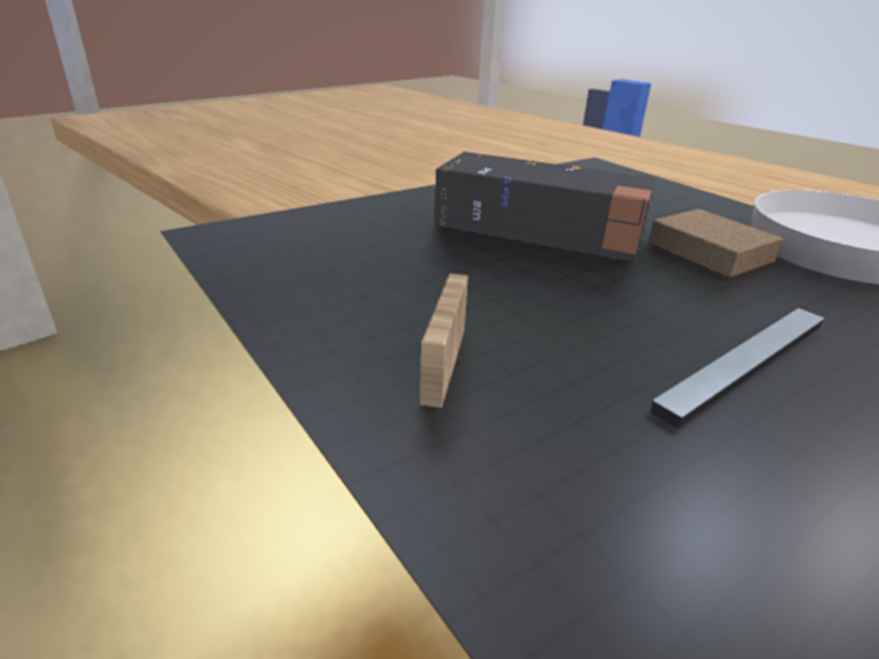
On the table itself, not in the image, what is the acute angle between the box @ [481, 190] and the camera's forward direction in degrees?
69
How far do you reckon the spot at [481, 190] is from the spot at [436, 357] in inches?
8
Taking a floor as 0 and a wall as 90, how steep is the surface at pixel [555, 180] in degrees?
2
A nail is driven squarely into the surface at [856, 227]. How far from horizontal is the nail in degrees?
89
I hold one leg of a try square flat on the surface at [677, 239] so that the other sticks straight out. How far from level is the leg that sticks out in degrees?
1
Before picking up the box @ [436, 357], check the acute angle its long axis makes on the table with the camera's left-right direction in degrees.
79
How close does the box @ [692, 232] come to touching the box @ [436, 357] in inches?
7
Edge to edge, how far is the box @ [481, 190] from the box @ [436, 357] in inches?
5
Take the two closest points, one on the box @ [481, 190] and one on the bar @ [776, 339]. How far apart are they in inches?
4
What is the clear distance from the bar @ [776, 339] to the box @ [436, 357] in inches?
3
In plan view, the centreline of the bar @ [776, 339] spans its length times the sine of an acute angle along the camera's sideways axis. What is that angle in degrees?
50
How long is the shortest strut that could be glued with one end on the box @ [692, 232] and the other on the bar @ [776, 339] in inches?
2
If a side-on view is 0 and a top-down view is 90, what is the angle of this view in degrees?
31
